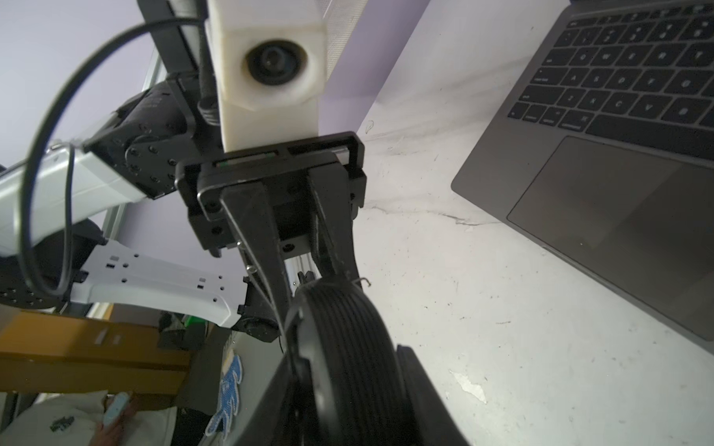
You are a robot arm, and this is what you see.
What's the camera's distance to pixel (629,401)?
177 mm
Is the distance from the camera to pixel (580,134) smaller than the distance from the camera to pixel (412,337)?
yep
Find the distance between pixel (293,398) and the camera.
75 mm
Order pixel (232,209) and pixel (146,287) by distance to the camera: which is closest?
pixel (232,209)
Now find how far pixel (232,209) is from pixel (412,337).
270 mm
